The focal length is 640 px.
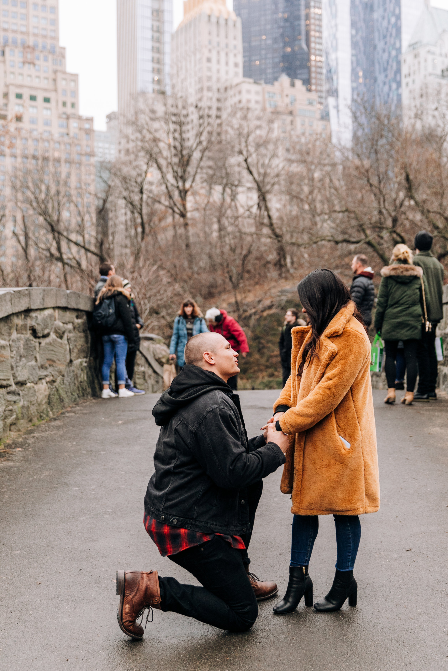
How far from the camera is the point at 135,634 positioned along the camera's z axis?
9.53 feet

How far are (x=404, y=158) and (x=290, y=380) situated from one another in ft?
50.8

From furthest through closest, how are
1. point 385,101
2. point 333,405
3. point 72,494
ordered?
point 385,101 → point 72,494 → point 333,405

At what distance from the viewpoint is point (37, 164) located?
3144 cm

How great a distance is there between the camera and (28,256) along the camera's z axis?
1004 inches

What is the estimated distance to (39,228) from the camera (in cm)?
3006

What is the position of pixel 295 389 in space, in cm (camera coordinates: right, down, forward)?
(36, 27, 327)

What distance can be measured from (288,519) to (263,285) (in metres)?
19.8

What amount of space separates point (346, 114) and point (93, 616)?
74.3 ft

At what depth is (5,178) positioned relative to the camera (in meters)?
50.0

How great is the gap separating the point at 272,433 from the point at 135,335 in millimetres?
7275

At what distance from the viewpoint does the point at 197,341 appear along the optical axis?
3.08 meters

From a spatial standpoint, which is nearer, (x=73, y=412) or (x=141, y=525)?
(x=141, y=525)

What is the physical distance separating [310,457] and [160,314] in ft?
52.0

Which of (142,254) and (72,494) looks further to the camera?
(142,254)

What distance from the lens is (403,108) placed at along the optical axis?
77.4 feet

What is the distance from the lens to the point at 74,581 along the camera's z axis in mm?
3564

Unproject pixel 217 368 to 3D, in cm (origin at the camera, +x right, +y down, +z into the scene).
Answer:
(-3, 16, 307)

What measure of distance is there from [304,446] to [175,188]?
24898 millimetres

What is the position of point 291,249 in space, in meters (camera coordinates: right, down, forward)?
(2.54, -3.26, 24.15)

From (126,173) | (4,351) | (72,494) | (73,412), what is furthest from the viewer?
(126,173)

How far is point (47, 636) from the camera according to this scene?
300 centimetres

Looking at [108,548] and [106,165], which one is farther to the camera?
[106,165]
